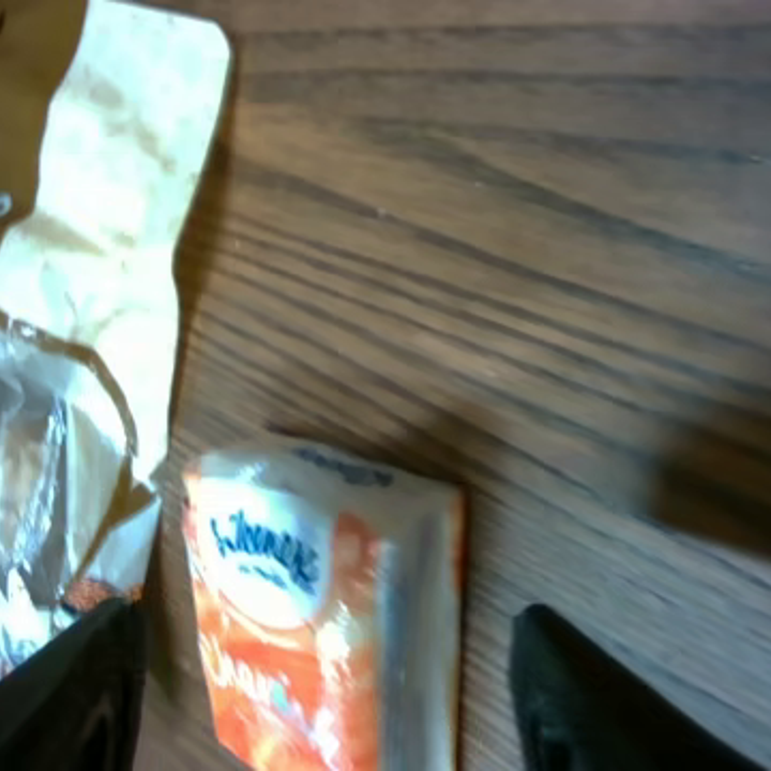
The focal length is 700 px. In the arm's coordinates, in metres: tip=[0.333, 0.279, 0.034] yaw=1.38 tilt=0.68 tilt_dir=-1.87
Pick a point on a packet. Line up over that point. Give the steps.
Packet: at (322, 532)
Where the gripper would land: (443, 539)
Error right in the picture ~ -0.016 m
Error up in the picture ~ 0.001 m
Picture right, in the arm's axes = (cos(yaw), sin(yaw)) = (cos(1.38), sin(1.38)) = (0.190, 0.982)
Picture up, in the arm's axes = (-sin(yaw), cos(yaw)) = (-0.982, 0.190)
Move = error right * picture right + error up * picture up = -0.016 * (0.190, 0.982) + 0.001 * (-0.982, 0.190) = (-0.004, -0.016) m
Goal = tip + move = (0.333, 0.279) + (-0.004, -0.016) = (0.329, 0.263) m
Length of the move = sqrt((-0.004)**2 + (-0.016)**2) = 0.016 m
Already lined up (within 0.02 m)? 0.016 < 0.02, so yes
